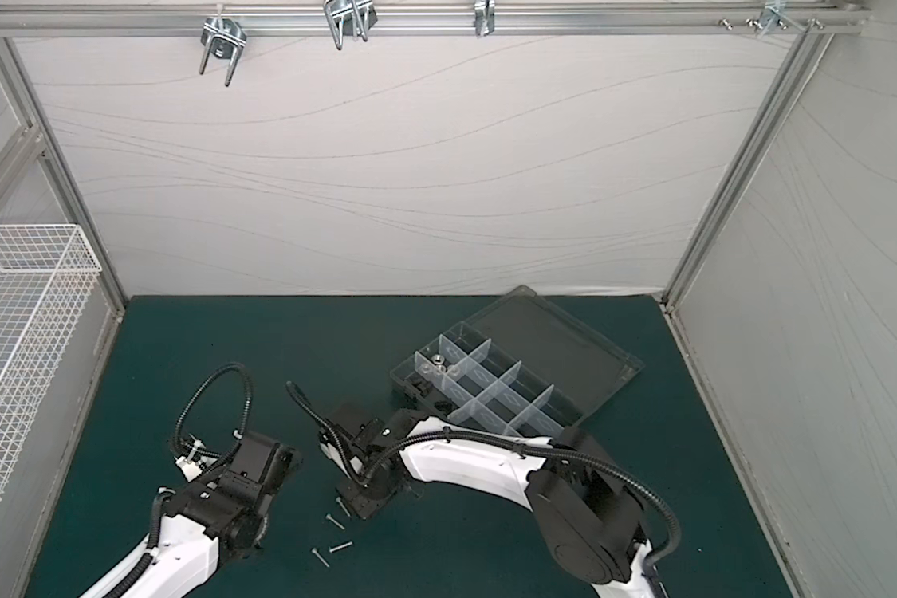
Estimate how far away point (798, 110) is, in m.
0.929
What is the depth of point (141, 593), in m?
0.491
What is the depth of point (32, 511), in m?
0.952
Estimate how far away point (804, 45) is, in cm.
87.1
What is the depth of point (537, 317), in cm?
122.8
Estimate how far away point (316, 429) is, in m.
0.774
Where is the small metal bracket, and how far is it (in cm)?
(485, 22), 80.3 cm
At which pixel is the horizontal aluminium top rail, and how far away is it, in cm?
(324, 18), 69.1 cm
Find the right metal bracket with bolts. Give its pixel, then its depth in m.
(776, 13), 0.786 m
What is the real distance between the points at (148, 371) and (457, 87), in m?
0.756
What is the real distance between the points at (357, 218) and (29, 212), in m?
0.560
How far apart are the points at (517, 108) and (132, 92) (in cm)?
62.3
